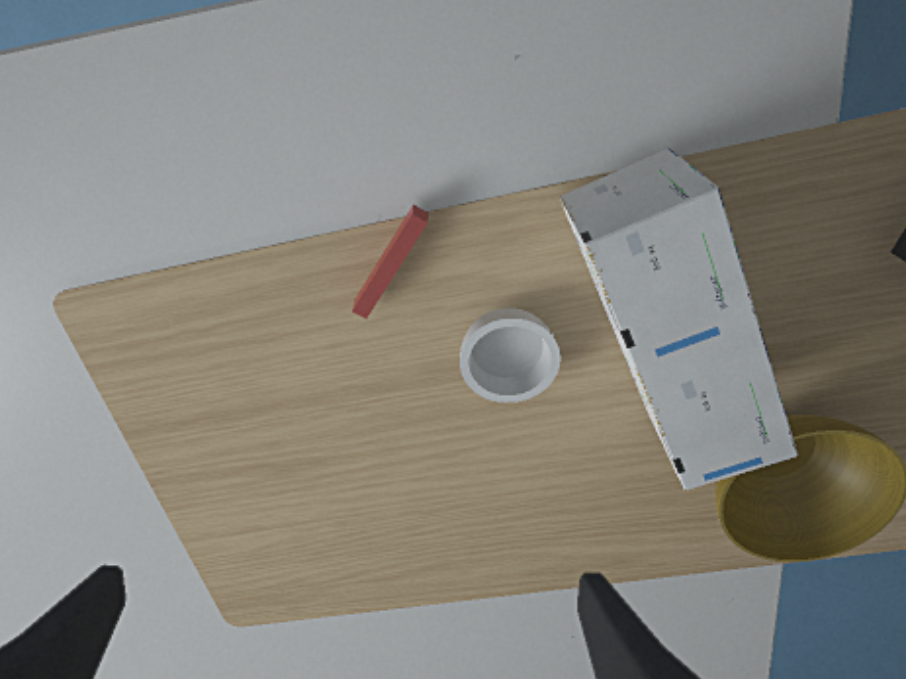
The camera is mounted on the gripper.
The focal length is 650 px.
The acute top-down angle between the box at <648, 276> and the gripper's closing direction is 62°.
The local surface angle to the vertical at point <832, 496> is 35°.
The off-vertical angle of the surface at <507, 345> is 90°.
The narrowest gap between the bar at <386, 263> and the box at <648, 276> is 6 cm.
